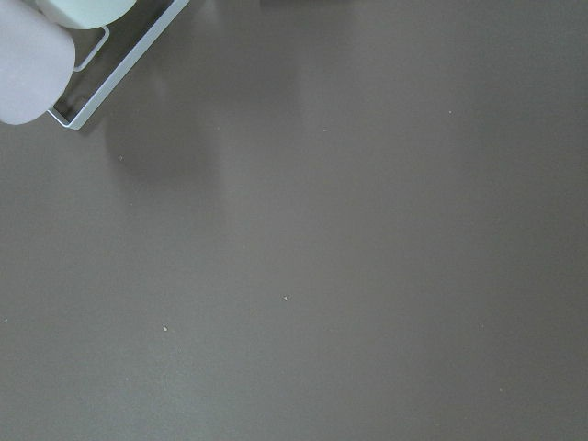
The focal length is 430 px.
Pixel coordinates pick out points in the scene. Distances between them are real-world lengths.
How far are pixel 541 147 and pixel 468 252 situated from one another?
0.099 m

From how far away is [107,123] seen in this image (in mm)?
371

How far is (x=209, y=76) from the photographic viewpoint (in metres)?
0.359

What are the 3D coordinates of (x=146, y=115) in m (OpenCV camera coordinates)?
(-0.127, -0.092, 0.366)

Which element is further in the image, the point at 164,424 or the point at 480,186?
the point at 164,424

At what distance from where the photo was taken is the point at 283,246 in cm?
35.8

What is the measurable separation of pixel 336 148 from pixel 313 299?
126 mm

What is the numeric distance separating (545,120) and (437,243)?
0.411ft

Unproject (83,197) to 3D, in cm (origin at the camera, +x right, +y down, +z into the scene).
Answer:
(-18.6, -2.3, 37.7)

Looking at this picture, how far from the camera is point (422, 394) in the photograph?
35.1 centimetres

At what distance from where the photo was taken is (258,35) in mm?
352

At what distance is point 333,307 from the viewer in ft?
1.168

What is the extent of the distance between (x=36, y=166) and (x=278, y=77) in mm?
230

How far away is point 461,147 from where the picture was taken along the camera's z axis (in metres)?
0.339

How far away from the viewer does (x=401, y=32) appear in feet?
1.115

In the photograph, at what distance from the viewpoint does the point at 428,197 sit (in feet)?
1.127

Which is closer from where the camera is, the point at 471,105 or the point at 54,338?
the point at 471,105

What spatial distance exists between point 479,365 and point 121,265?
31.2 centimetres

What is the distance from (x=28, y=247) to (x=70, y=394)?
13.9 centimetres

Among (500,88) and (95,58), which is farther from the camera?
(95,58)

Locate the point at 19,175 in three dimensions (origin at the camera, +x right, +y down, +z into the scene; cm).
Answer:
(-24.7, -4.3, 38.3)
